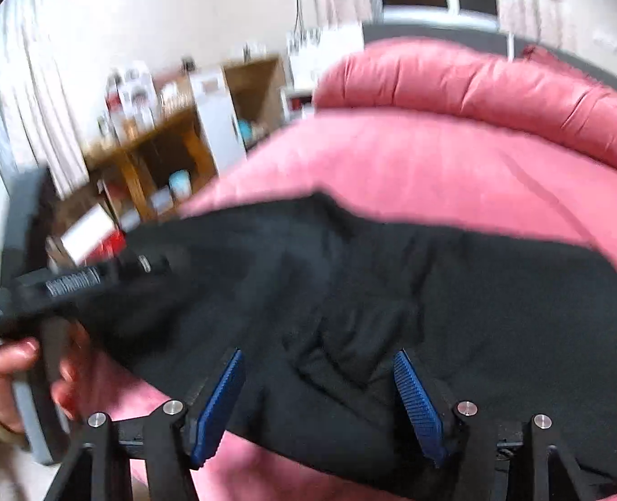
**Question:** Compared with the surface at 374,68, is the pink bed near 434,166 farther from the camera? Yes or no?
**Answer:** no

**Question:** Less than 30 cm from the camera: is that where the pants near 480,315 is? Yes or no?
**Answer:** yes

